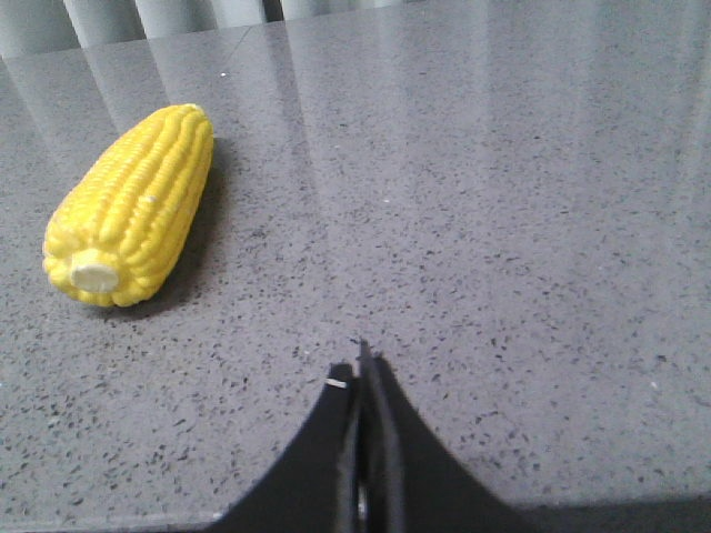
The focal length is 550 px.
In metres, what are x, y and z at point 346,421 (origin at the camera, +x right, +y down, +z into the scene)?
(-0.001, 0.027, 0.088)

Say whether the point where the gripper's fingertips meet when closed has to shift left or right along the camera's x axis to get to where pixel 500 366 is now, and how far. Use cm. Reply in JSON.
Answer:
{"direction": "right", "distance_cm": 4.6}

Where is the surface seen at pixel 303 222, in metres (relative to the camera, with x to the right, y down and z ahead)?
(-0.024, -0.015, 0.272)

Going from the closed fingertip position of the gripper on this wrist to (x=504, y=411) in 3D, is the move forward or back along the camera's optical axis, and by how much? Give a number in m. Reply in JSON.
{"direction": "forward", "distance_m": 0.049}

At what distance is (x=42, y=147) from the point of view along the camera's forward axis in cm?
41.4

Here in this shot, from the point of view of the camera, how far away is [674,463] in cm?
14.5

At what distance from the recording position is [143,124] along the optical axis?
0.288 m

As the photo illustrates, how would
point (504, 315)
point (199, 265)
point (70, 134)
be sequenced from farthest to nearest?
point (70, 134)
point (199, 265)
point (504, 315)

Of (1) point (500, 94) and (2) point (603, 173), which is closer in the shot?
(2) point (603, 173)

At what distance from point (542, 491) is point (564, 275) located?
9.3 centimetres

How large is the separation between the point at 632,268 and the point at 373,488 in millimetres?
172

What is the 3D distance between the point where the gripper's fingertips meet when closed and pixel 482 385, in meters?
0.071

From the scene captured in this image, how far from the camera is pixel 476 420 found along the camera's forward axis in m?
0.164

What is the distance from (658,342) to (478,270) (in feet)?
0.224

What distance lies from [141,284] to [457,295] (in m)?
0.124

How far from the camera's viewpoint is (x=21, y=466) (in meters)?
0.173

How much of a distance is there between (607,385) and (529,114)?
0.218m

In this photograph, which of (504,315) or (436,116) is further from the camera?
(436,116)

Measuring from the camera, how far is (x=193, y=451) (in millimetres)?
169

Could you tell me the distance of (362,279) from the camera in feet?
0.748

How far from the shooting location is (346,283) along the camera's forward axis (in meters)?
0.227

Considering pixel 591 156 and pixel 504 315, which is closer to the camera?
pixel 504 315

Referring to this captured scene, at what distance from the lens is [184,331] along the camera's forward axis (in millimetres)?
216

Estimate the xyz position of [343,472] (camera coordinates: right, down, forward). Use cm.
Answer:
(-0.1, 3.0, 7.4)

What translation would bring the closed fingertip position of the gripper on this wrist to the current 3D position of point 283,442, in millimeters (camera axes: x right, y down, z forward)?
(-24, 25, 50)

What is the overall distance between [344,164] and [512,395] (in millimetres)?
187

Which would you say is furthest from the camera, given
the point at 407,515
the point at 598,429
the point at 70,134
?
the point at 70,134
